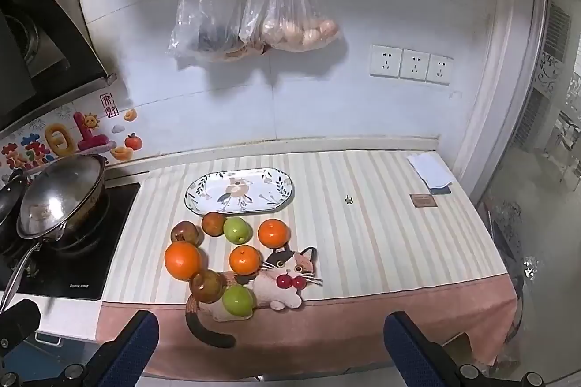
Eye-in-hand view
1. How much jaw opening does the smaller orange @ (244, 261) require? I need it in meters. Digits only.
0.064
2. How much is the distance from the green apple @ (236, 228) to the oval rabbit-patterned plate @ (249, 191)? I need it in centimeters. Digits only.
16.3
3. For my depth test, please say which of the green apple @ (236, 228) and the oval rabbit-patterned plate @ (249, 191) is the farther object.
oval rabbit-patterned plate
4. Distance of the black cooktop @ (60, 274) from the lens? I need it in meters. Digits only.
0.587
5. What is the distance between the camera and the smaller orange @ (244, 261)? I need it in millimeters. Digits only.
536
